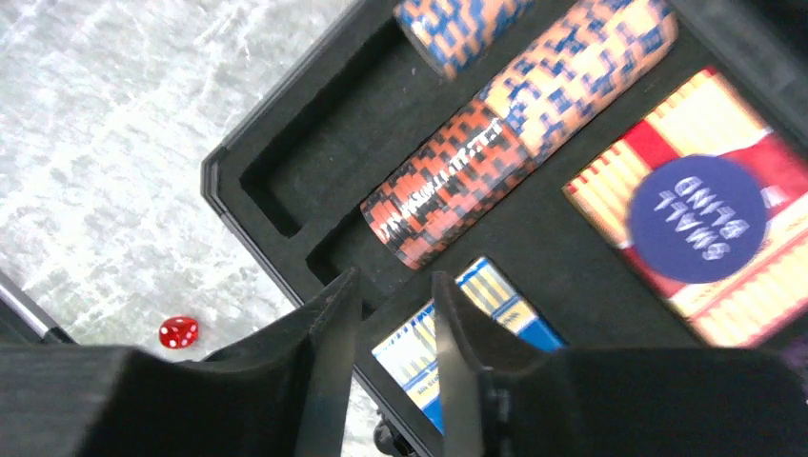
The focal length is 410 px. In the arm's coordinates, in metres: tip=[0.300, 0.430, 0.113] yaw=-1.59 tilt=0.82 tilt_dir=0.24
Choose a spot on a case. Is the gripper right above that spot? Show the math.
Case: at (360, 104)
Going straight down, the gripper lands at: (413, 266)
Error right in the image ≈ -0.036 m
Error up in the image ≈ 0.074 m
Image right, in the arm's axes = (cos(yaw), sin(yaw)) = (cos(-1.59), sin(-1.59)) = (-0.019, -1.000)
Image up, in the arm's axes = (-sin(yaw), cos(yaw)) = (1.000, -0.019)
Move = error right × image right + error up × image up = -0.036 × (-0.019, -1.000) + 0.074 × (1.000, -0.019) = (0.075, 0.035) m
Target = tip + move = (0.300, 0.430) + (0.075, 0.035) = (0.375, 0.465) m
Distance to move = √(0.075² + 0.035²) = 0.083 m
Lined up (within 0.02 m)? 0.083 ≥ 0.02, so no
